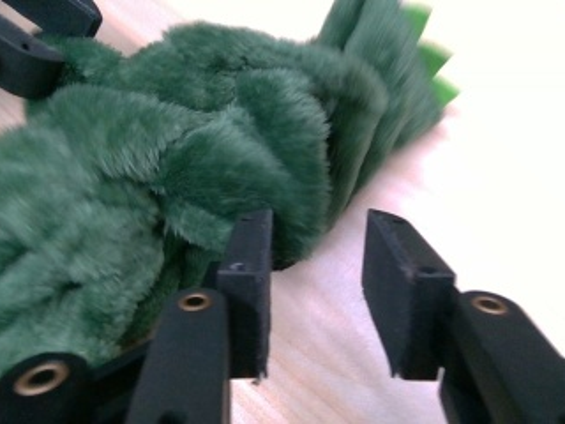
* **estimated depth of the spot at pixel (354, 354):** 5.4 in
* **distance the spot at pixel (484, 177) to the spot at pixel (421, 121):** 1.5 in
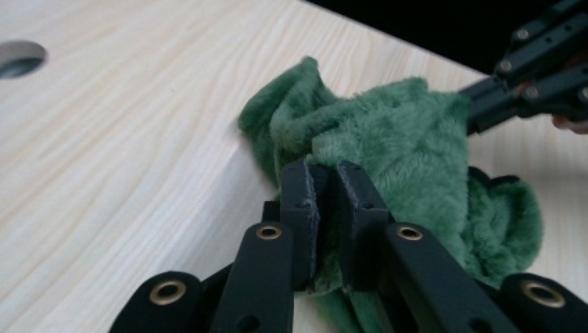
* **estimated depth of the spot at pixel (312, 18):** 13.8 in
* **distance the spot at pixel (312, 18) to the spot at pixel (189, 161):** 9.2 in
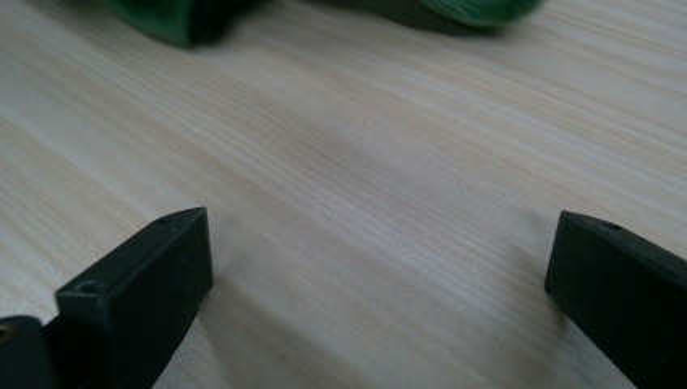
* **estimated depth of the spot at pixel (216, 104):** 5.0 in
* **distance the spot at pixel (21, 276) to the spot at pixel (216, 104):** 3.0 in
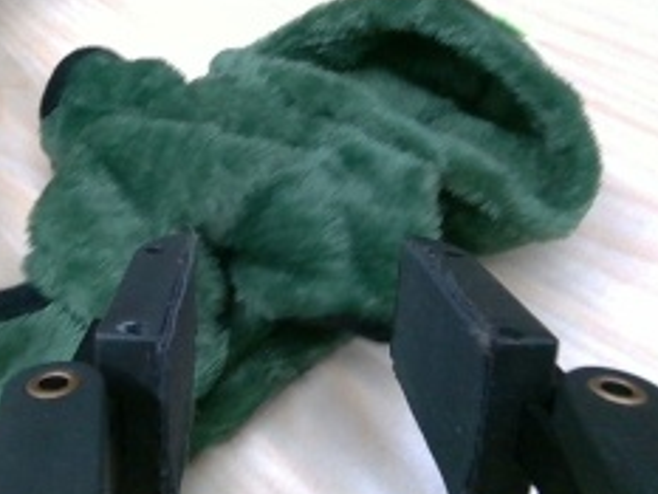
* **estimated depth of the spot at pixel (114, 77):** 7.7 in
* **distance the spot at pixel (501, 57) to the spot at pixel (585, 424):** 5.8 in
